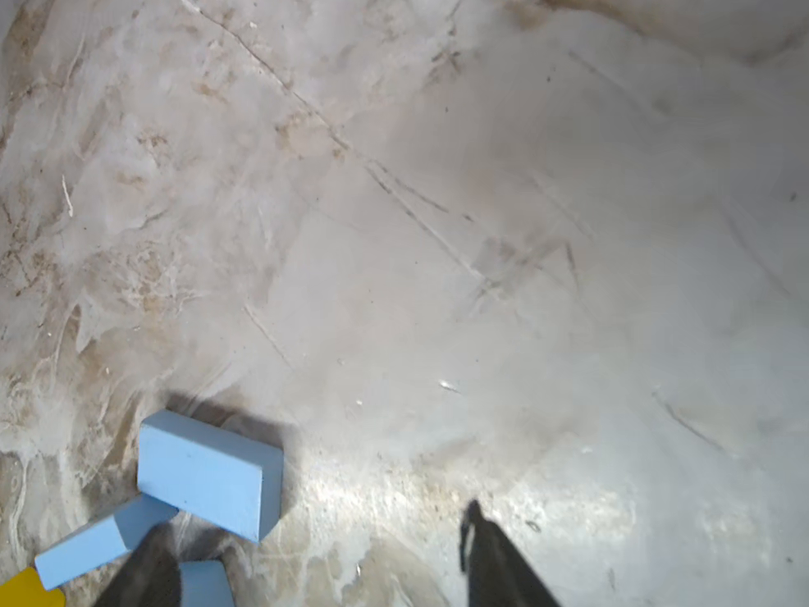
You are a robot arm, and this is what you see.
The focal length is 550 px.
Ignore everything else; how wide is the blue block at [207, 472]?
3.2 centimetres
